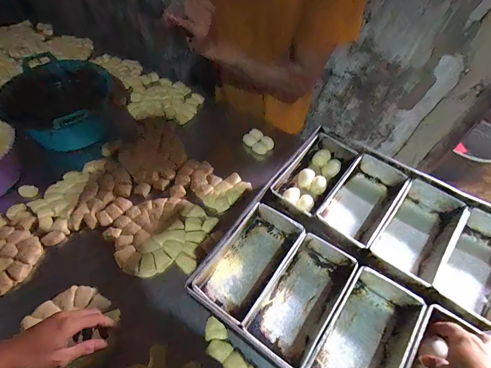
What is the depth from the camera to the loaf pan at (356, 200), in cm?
53.3
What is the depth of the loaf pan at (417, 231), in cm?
49.8
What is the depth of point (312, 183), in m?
0.540
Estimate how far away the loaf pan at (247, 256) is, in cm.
47.0
